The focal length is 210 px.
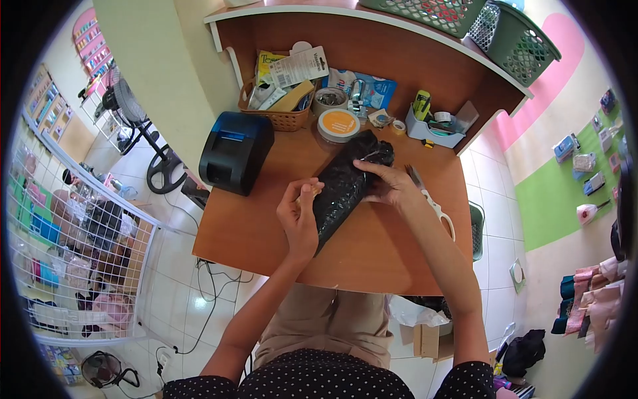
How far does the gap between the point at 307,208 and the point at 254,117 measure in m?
0.230

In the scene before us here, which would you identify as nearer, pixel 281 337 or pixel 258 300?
pixel 258 300

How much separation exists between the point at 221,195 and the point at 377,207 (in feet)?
1.042

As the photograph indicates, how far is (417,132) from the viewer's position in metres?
0.447

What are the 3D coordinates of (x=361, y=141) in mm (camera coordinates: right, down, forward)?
(77, -121, 363)

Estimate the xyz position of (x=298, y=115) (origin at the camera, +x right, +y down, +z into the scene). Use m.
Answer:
(-0.046, -0.188, 0.391)

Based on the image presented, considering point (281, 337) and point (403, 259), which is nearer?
point (403, 259)

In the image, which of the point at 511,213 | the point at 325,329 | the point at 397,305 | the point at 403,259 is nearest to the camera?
the point at 403,259

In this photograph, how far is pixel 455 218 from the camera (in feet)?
1.277

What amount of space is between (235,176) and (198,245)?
155 millimetres

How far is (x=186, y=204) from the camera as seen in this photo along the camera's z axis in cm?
107.7

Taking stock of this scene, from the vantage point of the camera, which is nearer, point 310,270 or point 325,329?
point 310,270

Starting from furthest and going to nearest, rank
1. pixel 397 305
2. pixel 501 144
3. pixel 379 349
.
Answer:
pixel 501 144, pixel 397 305, pixel 379 349

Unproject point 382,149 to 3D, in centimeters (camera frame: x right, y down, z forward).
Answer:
(11.6, -10.7, 35.9)

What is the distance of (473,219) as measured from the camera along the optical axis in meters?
0.650

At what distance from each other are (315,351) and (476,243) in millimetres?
708

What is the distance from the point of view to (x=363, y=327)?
451mm

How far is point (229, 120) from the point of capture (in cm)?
35.5

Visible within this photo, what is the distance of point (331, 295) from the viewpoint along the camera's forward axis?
546 millimetres

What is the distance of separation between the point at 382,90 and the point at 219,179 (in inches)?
17.30

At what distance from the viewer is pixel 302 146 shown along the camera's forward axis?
448 mm

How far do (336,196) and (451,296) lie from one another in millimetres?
248

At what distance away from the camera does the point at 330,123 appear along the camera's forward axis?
1.300 feet
